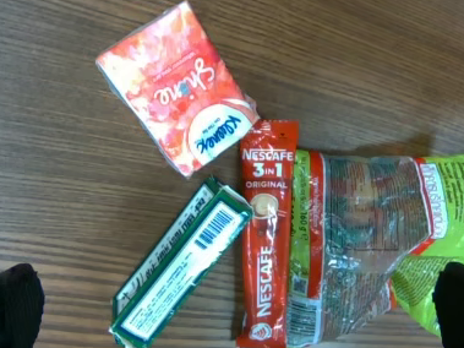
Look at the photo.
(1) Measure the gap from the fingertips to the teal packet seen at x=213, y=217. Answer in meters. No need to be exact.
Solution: 0.12 m
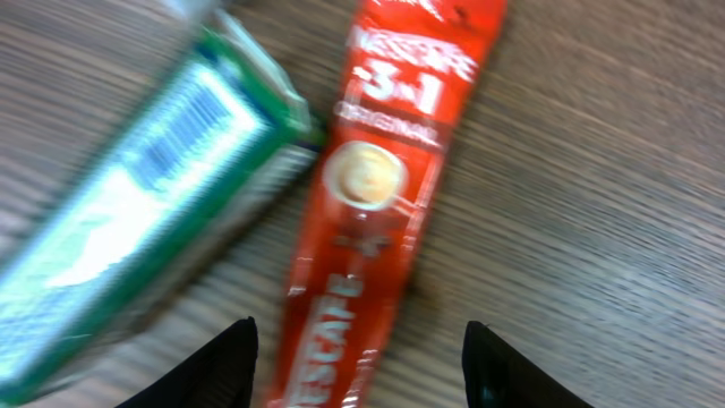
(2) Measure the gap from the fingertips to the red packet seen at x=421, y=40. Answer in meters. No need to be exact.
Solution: 0.08 m
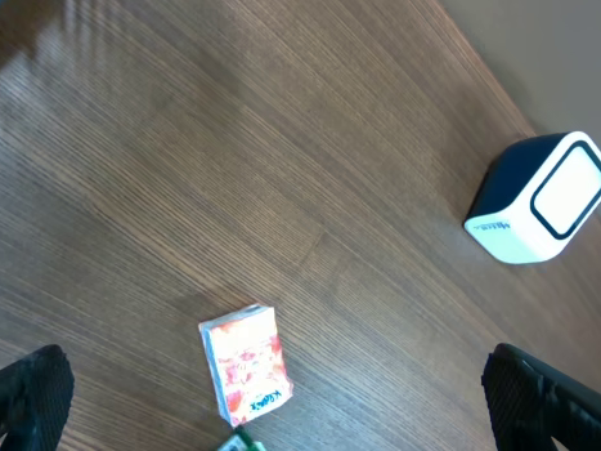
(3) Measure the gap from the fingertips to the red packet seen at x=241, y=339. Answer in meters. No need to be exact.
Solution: 0.21 m
